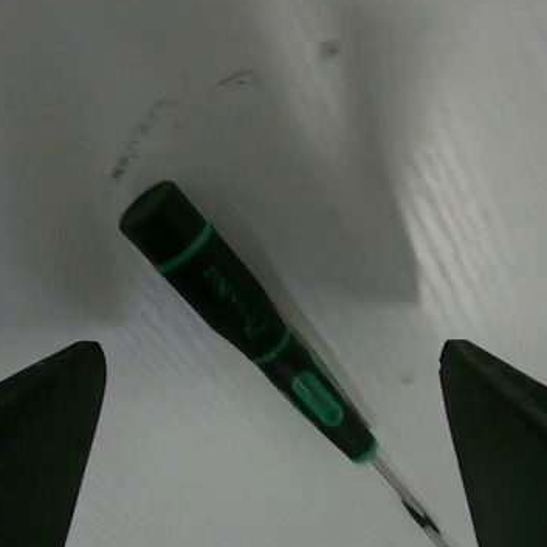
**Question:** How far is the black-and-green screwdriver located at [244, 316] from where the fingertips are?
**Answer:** 0.011 meters

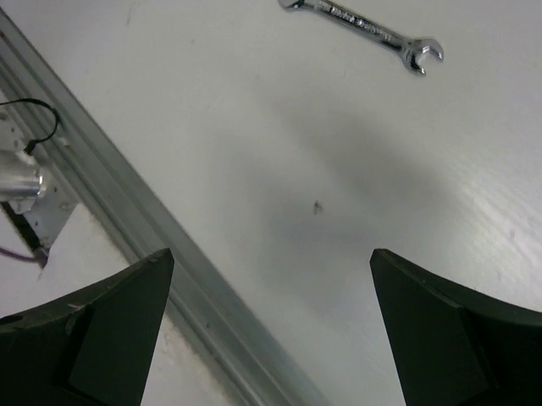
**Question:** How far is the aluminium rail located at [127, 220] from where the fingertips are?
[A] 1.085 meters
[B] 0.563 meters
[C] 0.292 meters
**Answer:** [C] 0.292 meters

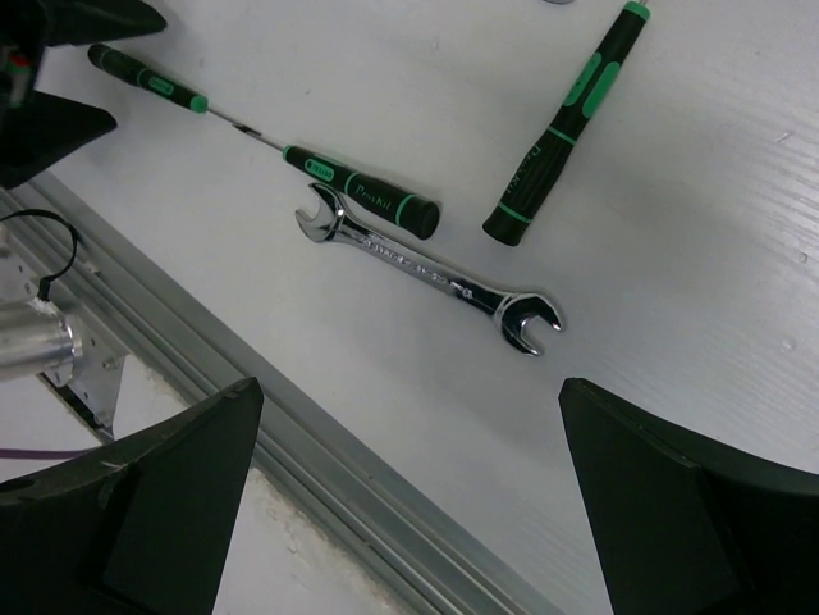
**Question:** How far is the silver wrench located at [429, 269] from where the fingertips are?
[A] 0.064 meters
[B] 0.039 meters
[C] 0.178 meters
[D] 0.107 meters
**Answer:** [D] 0.107 meters

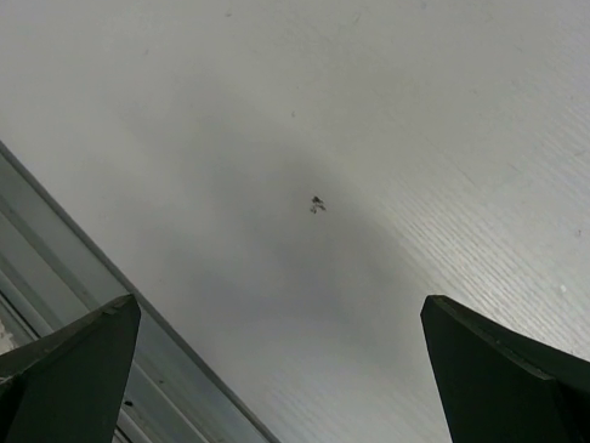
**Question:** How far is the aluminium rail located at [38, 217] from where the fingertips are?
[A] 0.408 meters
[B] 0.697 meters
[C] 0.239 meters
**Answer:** [C] 0.239 meters

